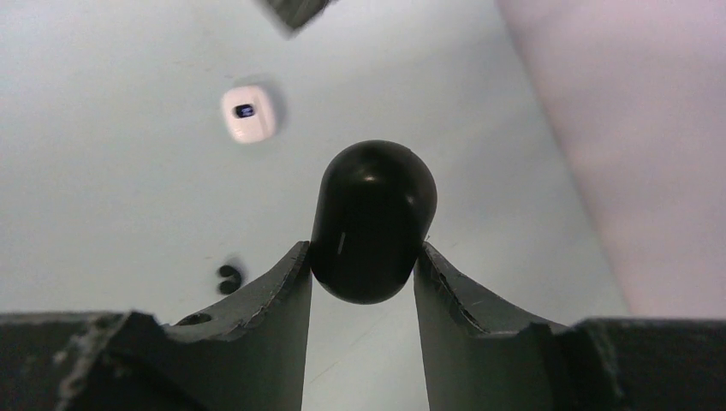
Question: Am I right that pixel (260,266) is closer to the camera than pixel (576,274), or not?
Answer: yes

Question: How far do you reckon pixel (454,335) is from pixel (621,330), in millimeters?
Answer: 51 mm

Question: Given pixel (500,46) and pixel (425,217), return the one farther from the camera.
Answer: pixel (500,46)

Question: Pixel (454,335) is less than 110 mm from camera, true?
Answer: yes

